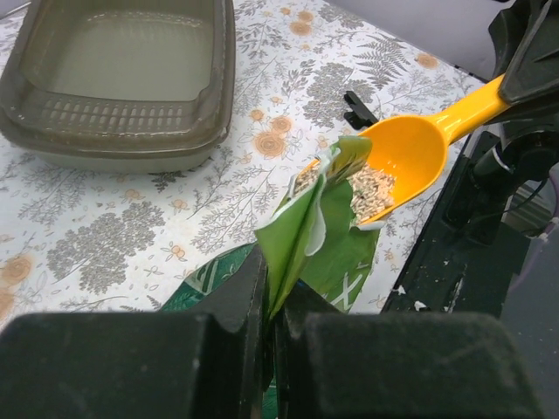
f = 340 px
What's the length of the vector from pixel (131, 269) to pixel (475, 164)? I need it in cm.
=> 48.3 cm
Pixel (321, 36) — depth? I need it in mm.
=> 615 mm
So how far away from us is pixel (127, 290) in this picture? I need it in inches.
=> 14.3 in
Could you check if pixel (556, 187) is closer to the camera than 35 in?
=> yep
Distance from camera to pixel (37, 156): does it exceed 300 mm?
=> yep
